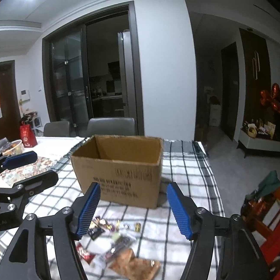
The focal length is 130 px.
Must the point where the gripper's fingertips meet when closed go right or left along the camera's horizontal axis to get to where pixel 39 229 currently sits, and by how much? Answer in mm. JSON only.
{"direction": "left", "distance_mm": 60}

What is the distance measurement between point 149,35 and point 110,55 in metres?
2.608

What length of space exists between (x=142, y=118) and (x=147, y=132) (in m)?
0.183

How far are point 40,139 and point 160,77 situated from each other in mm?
1312

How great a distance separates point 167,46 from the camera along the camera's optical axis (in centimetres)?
112.2

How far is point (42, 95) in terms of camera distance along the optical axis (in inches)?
65.88

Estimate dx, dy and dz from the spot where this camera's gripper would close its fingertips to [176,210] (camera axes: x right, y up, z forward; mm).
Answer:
(34, -10, -35)

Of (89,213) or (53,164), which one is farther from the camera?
(53,164)

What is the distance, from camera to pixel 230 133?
2.476 metres

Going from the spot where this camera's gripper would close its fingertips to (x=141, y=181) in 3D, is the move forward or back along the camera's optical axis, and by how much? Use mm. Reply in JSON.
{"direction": "forward", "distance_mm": 157}

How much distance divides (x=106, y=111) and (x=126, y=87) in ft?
7.094

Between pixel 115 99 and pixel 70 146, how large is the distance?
2.967m

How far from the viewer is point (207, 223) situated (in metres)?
0.063

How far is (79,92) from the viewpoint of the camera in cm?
166.0

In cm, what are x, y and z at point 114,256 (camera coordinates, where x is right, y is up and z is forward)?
(-4.9, -23.5, 18.8)

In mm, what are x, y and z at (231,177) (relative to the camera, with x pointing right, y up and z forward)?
(1184, -455, 1364)

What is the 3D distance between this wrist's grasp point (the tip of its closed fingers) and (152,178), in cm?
15.6

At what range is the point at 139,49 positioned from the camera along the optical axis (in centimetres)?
119.6

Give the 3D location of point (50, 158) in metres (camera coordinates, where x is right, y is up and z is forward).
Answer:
(-0.494, -0.096, 0.610)

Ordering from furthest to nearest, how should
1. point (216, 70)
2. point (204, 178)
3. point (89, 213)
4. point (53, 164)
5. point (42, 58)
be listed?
point (216, 70), point (42, 58), point (53, 164), point (204, 178), point (89, 213)

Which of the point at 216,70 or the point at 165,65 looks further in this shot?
the point at 216,70

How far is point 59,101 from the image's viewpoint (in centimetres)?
179.3

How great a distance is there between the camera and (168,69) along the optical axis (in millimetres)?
1229

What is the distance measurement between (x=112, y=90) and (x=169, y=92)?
2.841 meters

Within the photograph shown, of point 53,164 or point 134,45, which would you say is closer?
point 53,164

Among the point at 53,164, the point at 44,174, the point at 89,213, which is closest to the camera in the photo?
the point at 89,213

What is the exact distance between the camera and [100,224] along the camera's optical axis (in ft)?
0.882
